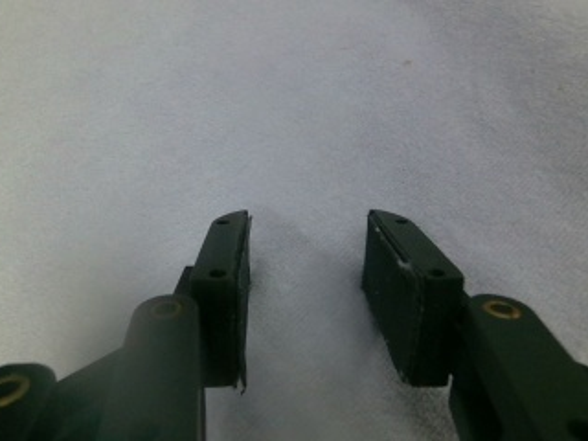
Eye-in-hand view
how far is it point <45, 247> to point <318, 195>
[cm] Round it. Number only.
11
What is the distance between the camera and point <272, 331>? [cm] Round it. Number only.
13
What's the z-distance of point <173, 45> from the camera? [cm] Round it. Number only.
19
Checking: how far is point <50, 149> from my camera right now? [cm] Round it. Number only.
17
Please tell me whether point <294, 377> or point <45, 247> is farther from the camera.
point <45, 247>
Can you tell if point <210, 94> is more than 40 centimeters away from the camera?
No
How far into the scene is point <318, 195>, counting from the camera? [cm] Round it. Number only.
15
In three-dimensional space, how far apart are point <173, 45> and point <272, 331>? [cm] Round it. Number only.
14
